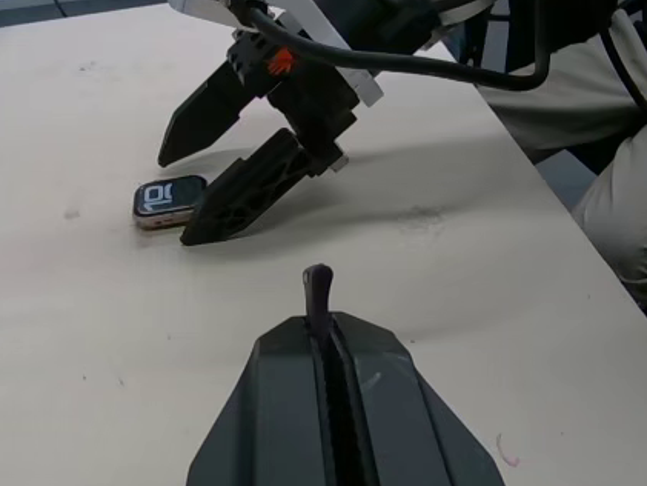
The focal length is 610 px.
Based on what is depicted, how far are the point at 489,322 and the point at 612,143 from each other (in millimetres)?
880

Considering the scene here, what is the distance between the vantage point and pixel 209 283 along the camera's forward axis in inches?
10.70

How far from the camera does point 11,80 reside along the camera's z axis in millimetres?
481

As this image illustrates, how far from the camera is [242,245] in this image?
0.958 ft

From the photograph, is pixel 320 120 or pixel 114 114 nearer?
pixel 320 120

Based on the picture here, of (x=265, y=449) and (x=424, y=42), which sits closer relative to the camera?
(x=265, y=449)

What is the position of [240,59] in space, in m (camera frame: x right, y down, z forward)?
(-0.039, -0.086, 0.284)

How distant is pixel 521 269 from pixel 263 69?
0.145m

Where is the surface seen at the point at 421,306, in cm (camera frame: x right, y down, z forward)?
(4.0, 2.7, 25.4)

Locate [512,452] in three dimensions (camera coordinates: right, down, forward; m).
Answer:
(0.061, 0.069, 0.198)

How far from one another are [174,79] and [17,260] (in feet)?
0.703

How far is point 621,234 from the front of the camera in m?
0.886

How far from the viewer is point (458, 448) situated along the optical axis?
0.225ft

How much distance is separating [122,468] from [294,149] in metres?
0.154

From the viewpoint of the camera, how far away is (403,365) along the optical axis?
0.078 metres

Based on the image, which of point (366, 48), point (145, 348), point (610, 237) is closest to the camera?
point (145, 348)

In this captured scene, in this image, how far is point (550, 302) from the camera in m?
0.252

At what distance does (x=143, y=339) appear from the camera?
0.809 ft

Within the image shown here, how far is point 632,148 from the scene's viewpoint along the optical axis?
36.79 inches

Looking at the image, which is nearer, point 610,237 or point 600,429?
point 600,429

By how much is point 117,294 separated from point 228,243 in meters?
0.058

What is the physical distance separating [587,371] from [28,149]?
348 millimetres

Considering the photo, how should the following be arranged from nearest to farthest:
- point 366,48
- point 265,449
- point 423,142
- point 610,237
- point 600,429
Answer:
1. point 265,449
2. point 600,429
3. point 366,48
4. point 423,142
5. point 610,237
